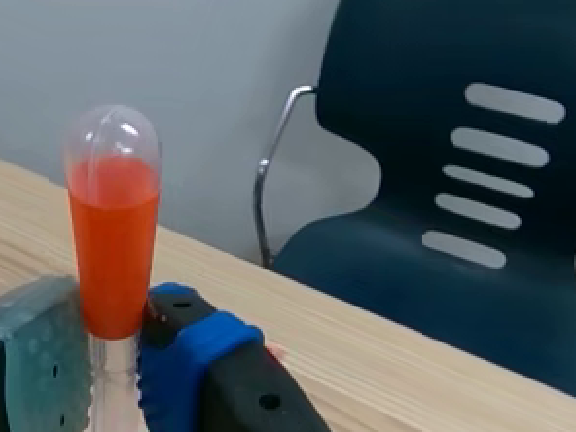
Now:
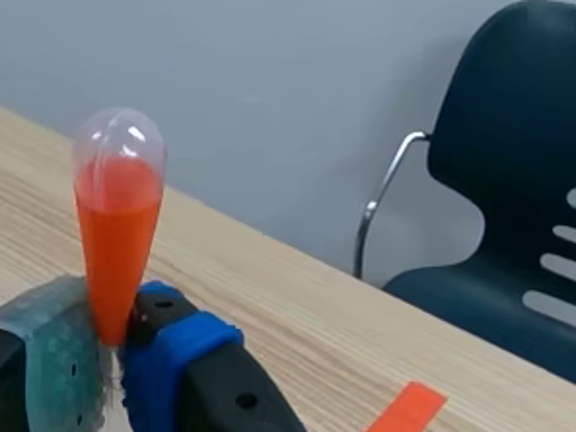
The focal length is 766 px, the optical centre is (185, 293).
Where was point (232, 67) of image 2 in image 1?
[118, 34]
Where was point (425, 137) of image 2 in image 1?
[311, 89]
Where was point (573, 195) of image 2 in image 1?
[456, 135]
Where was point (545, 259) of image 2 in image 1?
[440, 199]
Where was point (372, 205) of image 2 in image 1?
[264, 162]
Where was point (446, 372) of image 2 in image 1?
[285, 330]
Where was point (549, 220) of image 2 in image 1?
[438, 161]
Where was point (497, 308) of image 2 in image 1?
[399, 250]
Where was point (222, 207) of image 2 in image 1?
hidden
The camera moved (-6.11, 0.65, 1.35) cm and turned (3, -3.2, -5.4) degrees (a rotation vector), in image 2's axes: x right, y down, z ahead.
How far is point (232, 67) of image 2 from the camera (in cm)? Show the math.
In image 1: (118, 34)
Lens distortion: small
Corrected for the turn = (118, 34) rotated by (-3, 3.2, 5.4) degrees = (184, 75)
Shift in x = 184 - 232 = -48 px
Pixels from centre = 184 - 185 = -1 px
Depth = (focal length × move right - pixels from centre × move ahead) / shift = (766 × (-6.11) - (-1) × 1.35) / (-48) = (-4680.26 - (-1.35)) / (-48) = -4678.91 / (-48) = 97.5 cm
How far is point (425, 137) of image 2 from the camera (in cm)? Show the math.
In image 1: (311, 89)
Lens distortion: small
Corrected for the turn = (311, 89) rotated by (-3, 3.2, 5.4) degrees = (370, 144)
Shift in x = 370 - 425 = -55 px
Pixels from centre = 370 - 185 = 185 px
Depth = (focal length × move right - pixels from centre × move ahead) / shift = (766 × (-6.11) - 185 × 1.35) / (-55) = (-4680.26 - 249.75) / (-55) = -4930.01 / (-55) = 89.6 cm
